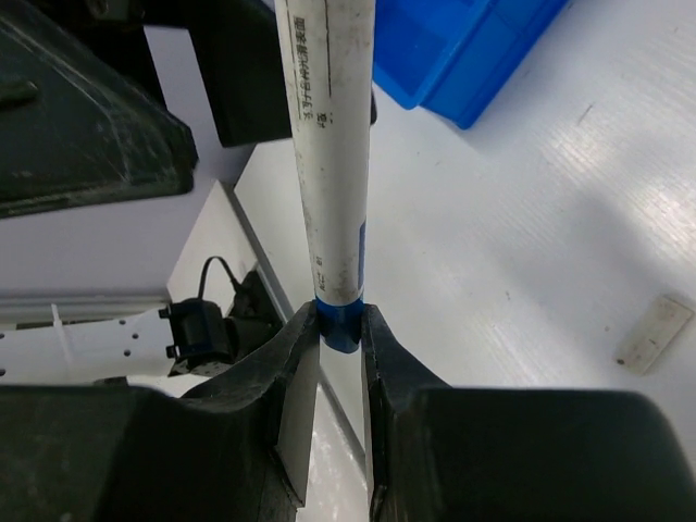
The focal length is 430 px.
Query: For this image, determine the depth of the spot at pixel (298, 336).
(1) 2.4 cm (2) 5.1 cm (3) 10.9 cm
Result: (3)
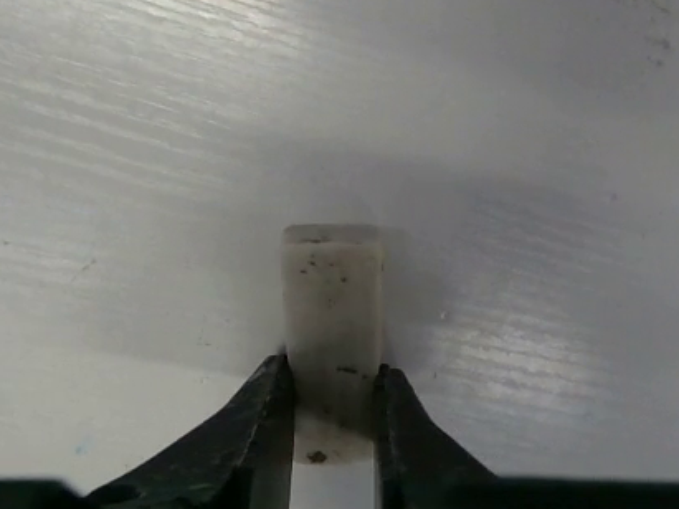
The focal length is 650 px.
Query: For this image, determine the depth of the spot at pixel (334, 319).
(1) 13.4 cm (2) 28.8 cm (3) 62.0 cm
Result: (1)
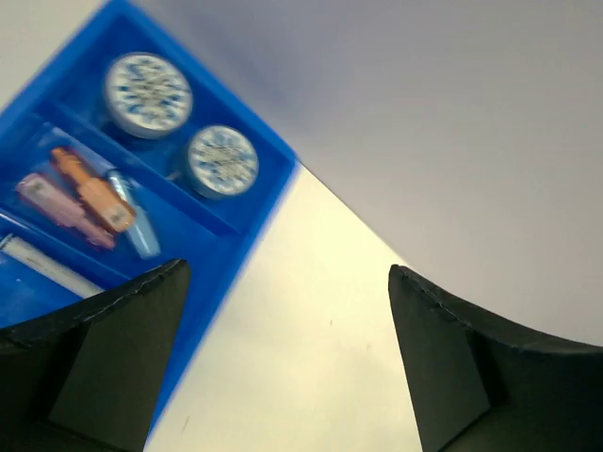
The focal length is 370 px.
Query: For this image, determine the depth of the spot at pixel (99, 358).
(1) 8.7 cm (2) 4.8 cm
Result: (1)
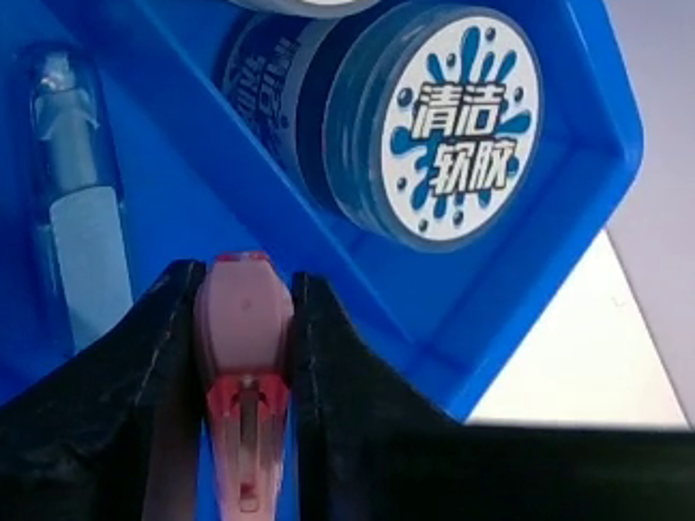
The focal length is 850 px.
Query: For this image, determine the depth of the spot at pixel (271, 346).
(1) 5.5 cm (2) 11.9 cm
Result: (2)
